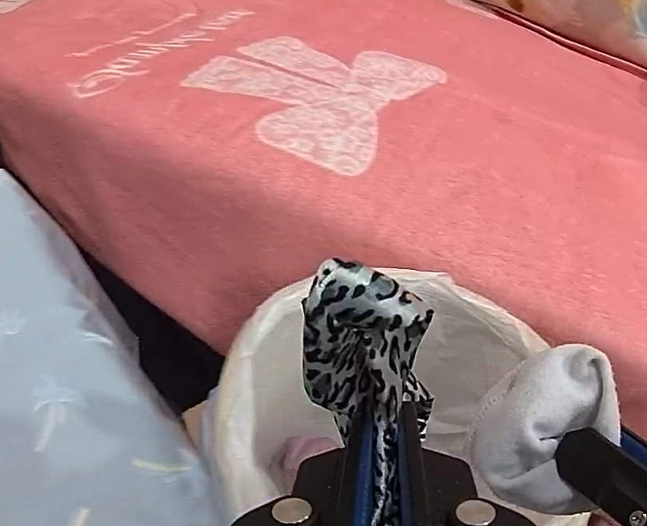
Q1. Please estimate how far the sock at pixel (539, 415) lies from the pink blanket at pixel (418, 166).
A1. approx. 313 mm

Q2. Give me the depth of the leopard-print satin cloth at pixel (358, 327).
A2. approx. 116 mm

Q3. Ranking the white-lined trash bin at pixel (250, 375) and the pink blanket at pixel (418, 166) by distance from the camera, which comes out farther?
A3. the pink blanket

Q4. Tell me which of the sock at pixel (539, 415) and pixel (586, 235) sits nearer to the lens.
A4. the sock at pixel (539, 415)

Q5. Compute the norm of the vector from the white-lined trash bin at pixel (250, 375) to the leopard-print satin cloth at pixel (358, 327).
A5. approx. 176 mm

